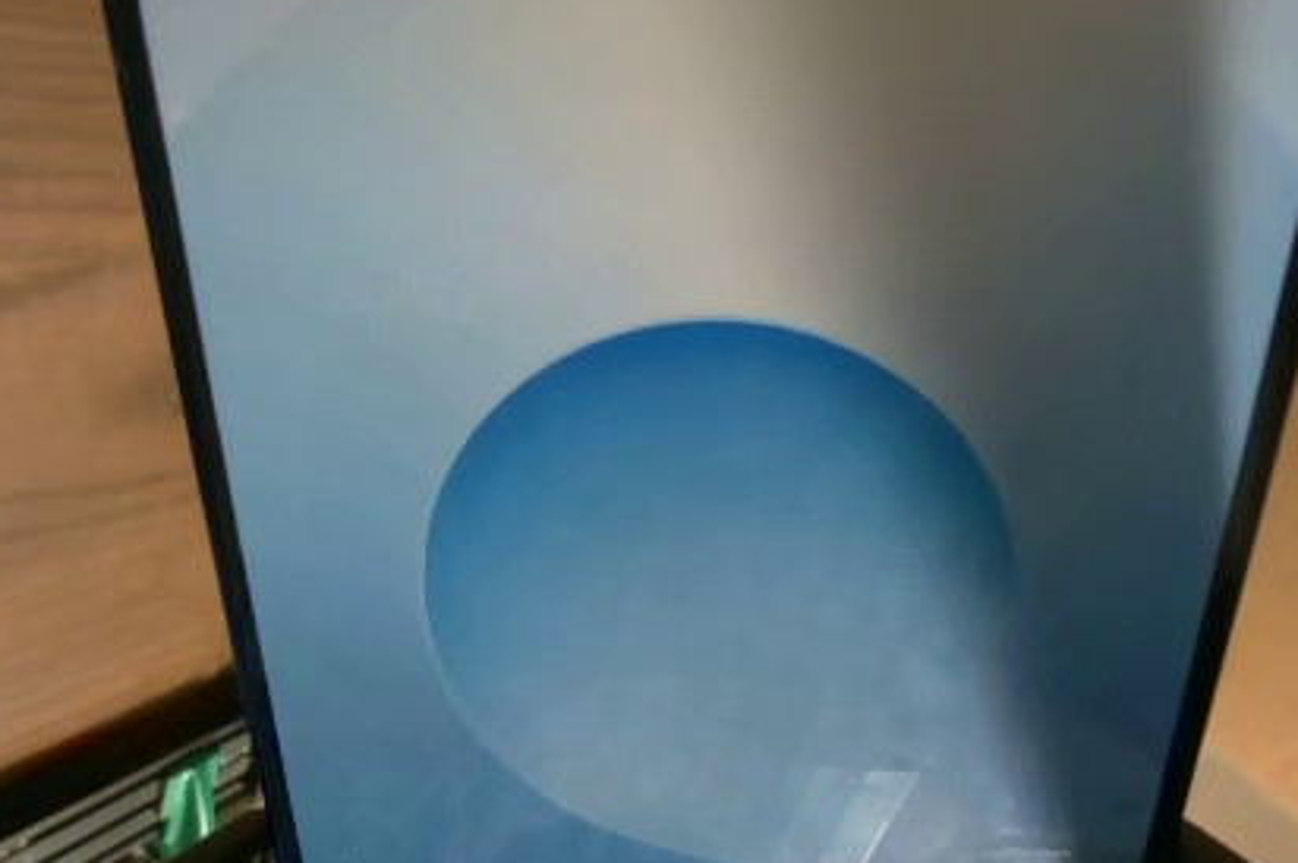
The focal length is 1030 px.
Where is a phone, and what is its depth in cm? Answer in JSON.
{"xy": [741, 266], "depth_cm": 6.9}
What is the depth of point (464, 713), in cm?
8.3
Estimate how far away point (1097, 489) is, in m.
0.07
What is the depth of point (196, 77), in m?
0.06
